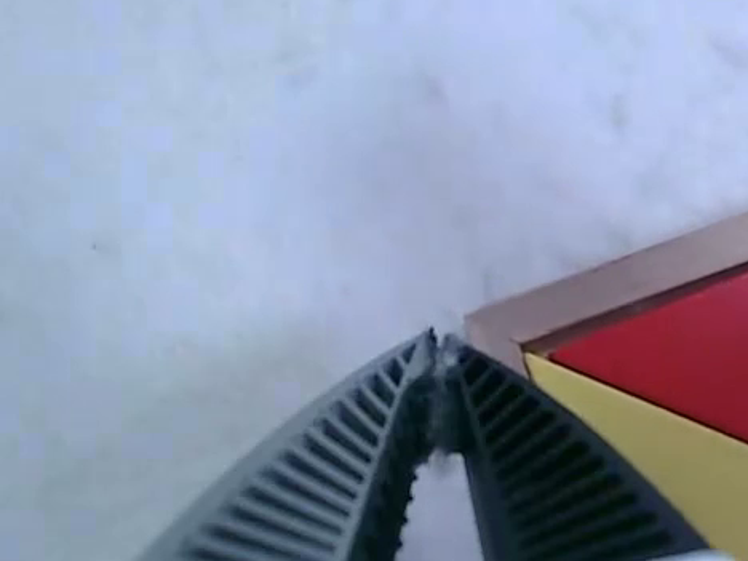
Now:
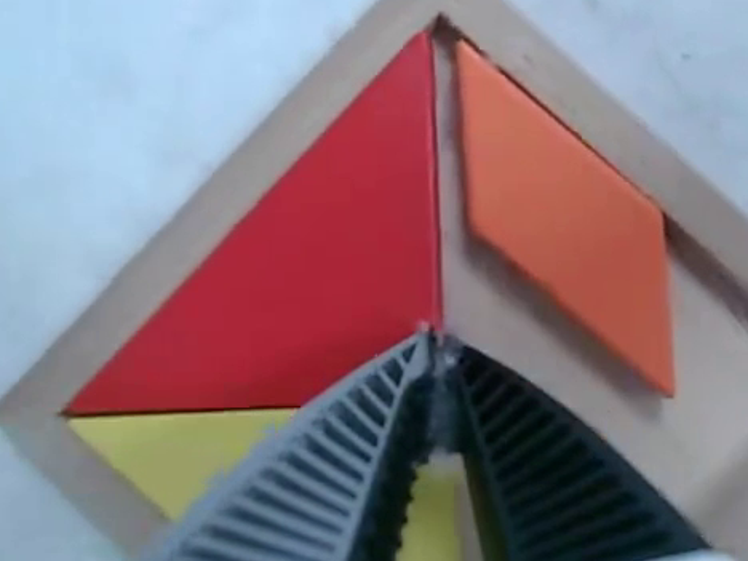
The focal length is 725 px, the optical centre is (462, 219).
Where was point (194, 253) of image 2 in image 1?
[656, 269]
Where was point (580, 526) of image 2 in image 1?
on the gripper
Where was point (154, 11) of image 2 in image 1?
[665, 70]
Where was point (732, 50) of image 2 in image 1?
out of view
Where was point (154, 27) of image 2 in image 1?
[661, 82]
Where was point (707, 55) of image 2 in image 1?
out of view
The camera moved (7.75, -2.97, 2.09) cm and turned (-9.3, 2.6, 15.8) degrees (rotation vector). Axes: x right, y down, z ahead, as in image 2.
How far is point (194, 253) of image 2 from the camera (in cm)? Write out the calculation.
Same point in image 1: (656, 269)
Lens distortion: small
Without the rotation = (656, 269) rotated by (9.3, -2.6, -15.8) degrees = (613, 102)
Disparity in x = 613 − 194 = 419 px
Pixels from centre = 613 − 462 = 151 px
Depth = (focal length × move right − pixels from centre × move ahead) ÷ disparity = (725 × 7.75 − 151 × 2.09) ÷ 419 = (5618.75 − 315.59) ÷ 419 = 5303.16 ÷ 419 = 12.7 cm
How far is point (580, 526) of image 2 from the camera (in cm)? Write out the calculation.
Same point in image 1: it moves with the camera, so can't triangulate
Estimated depth ≈ 8.9 cm
